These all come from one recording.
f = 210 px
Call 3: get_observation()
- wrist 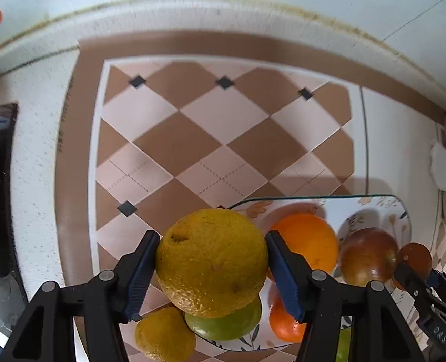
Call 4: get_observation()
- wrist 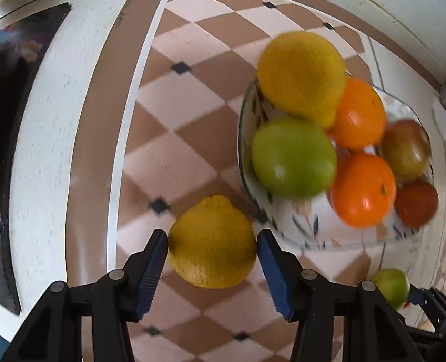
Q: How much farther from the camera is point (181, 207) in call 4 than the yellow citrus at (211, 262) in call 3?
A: 78 mm
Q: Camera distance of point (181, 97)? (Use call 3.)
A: 179 mm
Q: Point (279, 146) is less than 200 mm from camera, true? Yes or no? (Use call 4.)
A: yes
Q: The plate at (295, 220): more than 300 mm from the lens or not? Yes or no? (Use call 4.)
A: no
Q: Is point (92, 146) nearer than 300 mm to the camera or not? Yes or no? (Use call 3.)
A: yes
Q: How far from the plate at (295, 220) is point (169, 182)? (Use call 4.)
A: 103 mm
